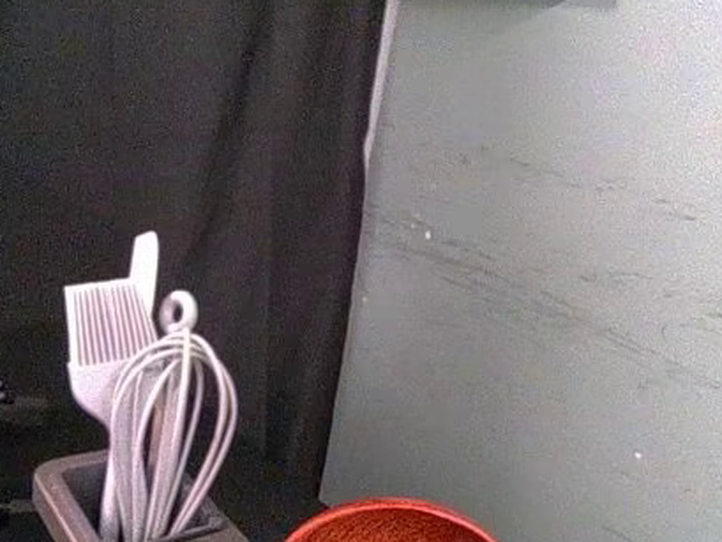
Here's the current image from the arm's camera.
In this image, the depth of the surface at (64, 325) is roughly 85 cm.
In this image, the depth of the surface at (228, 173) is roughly 88 cm.
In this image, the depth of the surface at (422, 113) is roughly 87 cm.
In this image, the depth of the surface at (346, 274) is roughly 94 cm.
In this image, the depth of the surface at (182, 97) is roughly 83 cm.
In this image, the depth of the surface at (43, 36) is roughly 74 cm.
